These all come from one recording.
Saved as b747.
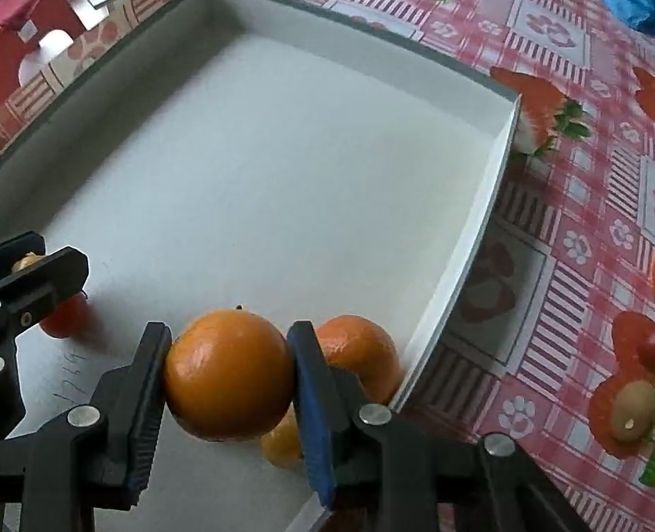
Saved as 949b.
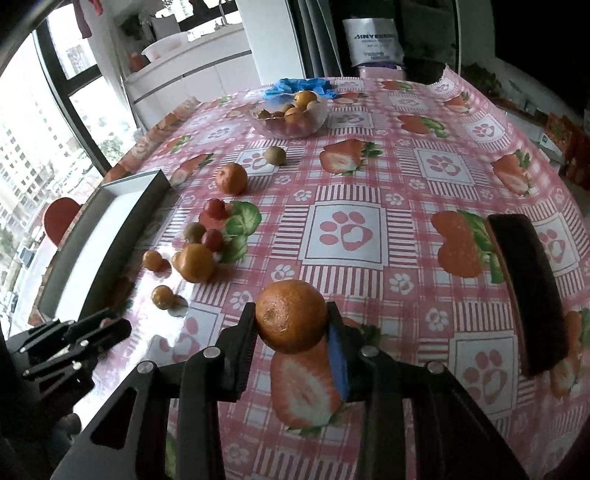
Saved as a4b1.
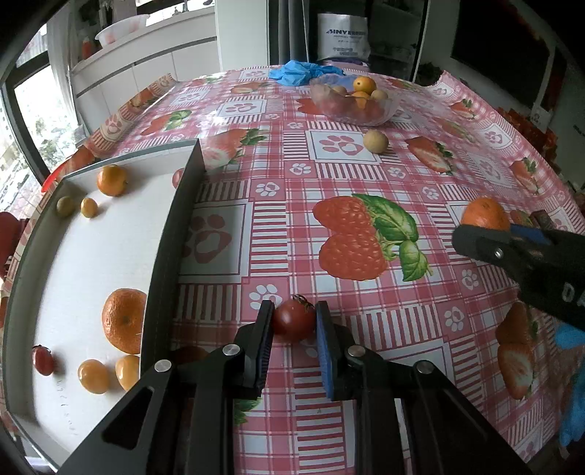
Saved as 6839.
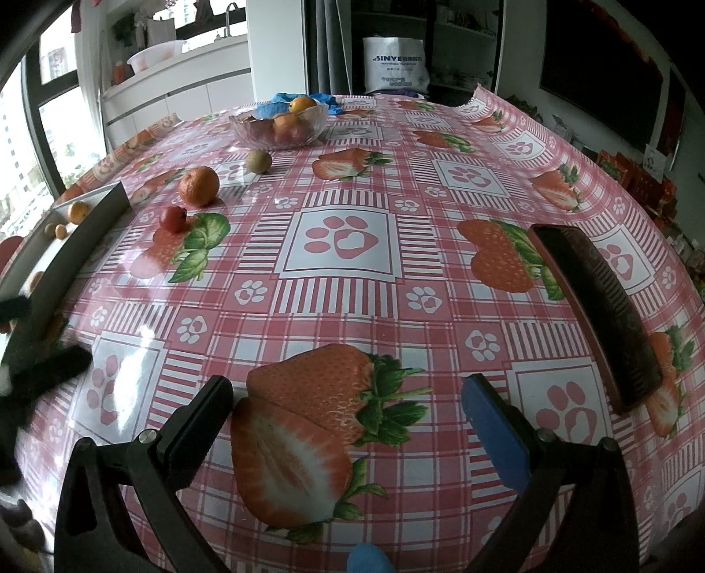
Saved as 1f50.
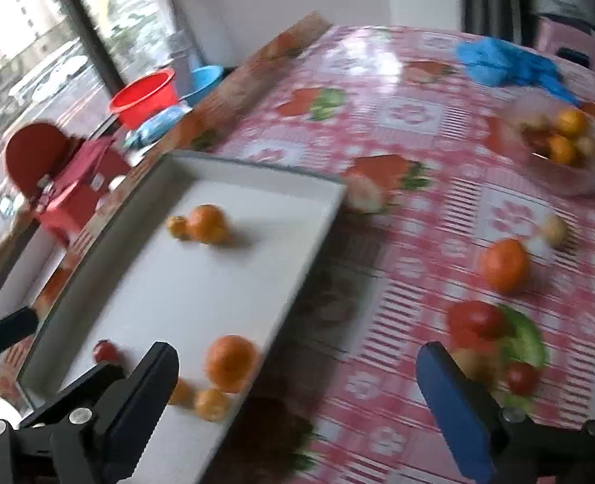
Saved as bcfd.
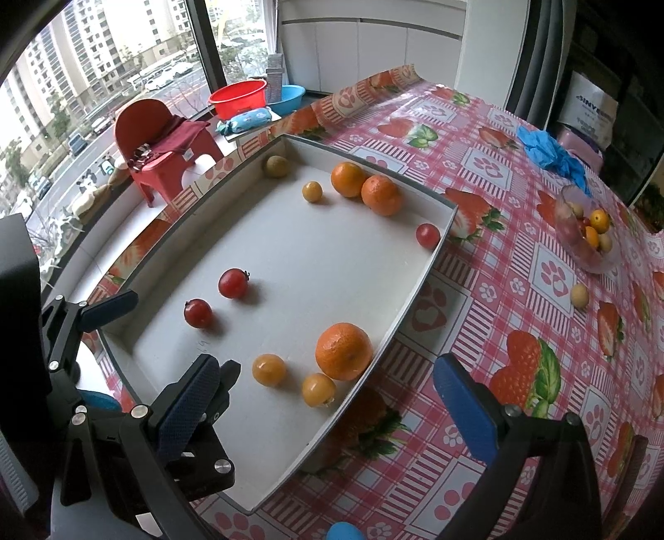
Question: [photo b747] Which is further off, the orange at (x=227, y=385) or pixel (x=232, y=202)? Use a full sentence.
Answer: Comparing how far the orange at (x=227, y=385) and pixel (x=232, y=202) are from the camera, the farther is pixel (x=232, y=202).

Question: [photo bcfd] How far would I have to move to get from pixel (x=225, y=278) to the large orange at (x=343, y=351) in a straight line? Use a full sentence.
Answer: A straight line from pixel (x=225, y=278) to the large orange at (x=343, y=351) would be 109 mm long.

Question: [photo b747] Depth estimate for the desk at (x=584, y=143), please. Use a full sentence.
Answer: From the lens, the desk at (x=584, y=143) is about 231 mm away.

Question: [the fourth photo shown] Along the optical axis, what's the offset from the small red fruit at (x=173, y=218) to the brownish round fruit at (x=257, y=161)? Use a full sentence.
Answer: The brownish round fruit at (x=257, y=161) sits deeper in the scene than the small red fruit at (x=173, y=218), by 50 mm.

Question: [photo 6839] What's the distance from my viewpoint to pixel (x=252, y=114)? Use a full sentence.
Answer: Pixel (x=252, y=114) has a depth from the camera of 298 mm.

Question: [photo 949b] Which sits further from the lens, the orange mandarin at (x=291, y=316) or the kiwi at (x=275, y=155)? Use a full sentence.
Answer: Given the kiwi at (x=275, y=155) and the orange mandarin at (x=291, y=316), the farther one from the lens is the kiwi.

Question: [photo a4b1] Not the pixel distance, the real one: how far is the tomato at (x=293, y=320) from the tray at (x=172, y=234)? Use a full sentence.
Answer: From the tomato at (x=293, y=320) to the tray at (x=172, y=234) it is 92 mm.

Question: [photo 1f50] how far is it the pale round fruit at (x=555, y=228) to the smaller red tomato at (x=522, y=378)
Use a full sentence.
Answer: The vector from the pale round fruit at (x=555, y=228) to the smaller red tomato at (x=522, y=378) has a length of 123 mm.

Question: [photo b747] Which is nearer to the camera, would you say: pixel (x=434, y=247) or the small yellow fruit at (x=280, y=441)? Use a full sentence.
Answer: Checking pixel (x=434, y=247) against the small yellow fruit at (x=280, y=441), the one with less depth is the small yellow fruit at (x=280, y=441).

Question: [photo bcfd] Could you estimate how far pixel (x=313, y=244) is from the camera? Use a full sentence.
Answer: In camera coordinates, pixel (x=313, y=244) has a depth of 225 mm.

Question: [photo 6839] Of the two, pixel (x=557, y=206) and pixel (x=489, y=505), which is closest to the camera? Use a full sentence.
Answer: Weighing pixel (x=557, y=206) against pixel (x=489, y=505) for camera distance, the nearer is pixel (x=489, y=505).

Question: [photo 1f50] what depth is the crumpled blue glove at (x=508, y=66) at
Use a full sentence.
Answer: The estimated depth of the crumpled blue glove at (x=508, y=66) from the camera is 348 mm.

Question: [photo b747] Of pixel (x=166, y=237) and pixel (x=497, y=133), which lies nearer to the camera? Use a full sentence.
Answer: Between pixel (x=166, y=237) and pixel (x=497, y=133), the one closer to the camera is pixel (x=166, y=237).

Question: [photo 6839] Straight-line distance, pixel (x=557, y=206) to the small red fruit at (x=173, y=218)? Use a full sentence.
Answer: Taking depth into account, pixel (x=557, y=206) and the small red fruit at (x=173, y=218) are 375 mm apart.

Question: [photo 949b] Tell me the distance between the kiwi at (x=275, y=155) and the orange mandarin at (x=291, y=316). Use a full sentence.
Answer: In the real scene, the kiwi at (x=275, y=155) and the orange mandarin at (x=291, y=316) are separated by 224 mm, point to point.

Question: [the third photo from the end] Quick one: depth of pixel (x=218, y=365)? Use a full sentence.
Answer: The depth of pixel (x=218, y=365) is 121 mm.

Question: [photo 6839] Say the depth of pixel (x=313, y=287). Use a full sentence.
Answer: The camera sees pixel (x=313, y=287) at a depth of 148 mm.

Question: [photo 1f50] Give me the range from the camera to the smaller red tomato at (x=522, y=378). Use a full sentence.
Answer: Measured from the camera, the smaller red tomato at (x=522, y=378) is 157 mm away.

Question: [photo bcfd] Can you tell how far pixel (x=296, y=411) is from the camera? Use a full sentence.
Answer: The camera sees pixel (x=296, y=411) at a depth of 164 mm.

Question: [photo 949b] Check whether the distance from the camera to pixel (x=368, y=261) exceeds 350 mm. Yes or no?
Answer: No.

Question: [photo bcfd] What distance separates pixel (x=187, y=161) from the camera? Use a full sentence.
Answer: Along the camera's viewing axis, pixel (x=187, y=161) is 862 mm out.

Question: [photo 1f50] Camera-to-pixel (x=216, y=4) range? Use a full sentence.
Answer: Pixel (x=216, y=4) is at a depth of 1339 mm.

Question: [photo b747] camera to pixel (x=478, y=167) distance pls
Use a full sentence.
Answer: The depth at pixel (x=478, y=167) is 212 mm.

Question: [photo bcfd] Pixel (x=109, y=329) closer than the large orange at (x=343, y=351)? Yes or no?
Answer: No.

